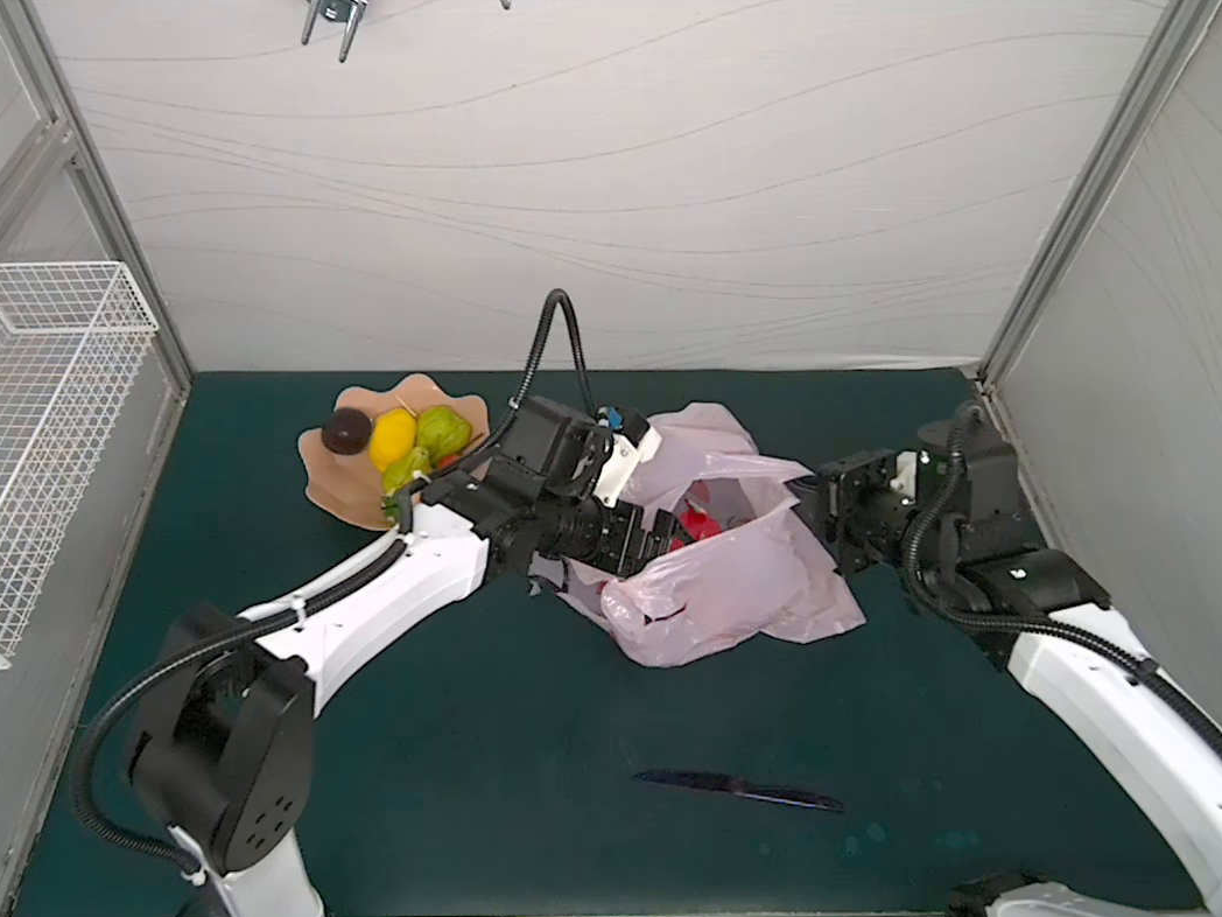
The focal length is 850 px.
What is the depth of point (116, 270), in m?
0.766
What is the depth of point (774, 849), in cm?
83.3
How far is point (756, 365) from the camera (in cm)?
126.7
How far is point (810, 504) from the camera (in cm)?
74.1
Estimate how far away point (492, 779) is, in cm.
90.1
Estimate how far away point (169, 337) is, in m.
1.192
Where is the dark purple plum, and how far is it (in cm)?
(344, 432), 107.8 cm
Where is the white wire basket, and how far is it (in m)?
(9, 384), 0.786 m
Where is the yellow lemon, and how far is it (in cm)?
(393, 431), 110.6 cm
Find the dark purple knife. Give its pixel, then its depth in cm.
(693, 779), 87.2 cm
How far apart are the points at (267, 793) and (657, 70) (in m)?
0.800
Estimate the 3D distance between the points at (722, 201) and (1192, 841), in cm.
79.1
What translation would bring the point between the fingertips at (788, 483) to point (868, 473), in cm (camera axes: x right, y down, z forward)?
4.1, -1.2, -9.6
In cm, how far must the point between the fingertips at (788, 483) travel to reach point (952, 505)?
21.4
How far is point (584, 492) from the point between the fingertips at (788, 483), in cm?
21.5
